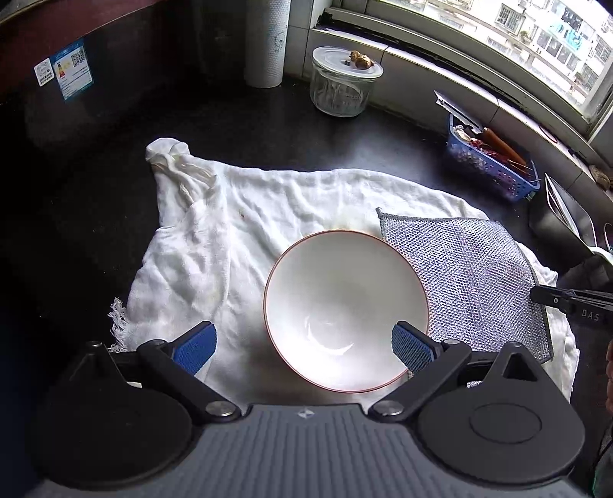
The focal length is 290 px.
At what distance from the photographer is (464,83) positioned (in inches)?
13.48

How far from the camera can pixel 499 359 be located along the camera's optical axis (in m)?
0.074

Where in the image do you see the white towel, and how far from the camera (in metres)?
[237, 244], 0.265 metres

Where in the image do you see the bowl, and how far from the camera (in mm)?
(345,310), 226 mm

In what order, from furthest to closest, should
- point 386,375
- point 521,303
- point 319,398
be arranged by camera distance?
point 521,303 > point 319,398 > point 386,375

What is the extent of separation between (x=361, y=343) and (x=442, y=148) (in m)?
0.350

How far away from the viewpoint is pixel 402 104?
41.3 centimetres

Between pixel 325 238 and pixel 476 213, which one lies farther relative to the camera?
pixel 476 213

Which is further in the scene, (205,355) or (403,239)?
(403,239)

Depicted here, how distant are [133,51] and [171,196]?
9.41 inches

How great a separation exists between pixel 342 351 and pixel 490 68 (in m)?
0.507

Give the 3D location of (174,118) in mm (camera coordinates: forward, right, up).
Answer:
(361, -194, 205)

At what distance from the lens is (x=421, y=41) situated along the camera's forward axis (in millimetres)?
352

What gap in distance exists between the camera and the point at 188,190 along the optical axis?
282mm

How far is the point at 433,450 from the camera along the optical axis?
1.71 inches

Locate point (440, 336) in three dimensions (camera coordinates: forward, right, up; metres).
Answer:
(0.239, 0.127, -0.076)

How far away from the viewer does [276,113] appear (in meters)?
0.386

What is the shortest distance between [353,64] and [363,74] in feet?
0.102

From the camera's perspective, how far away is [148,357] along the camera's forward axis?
81mm

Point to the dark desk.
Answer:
(267, 126)
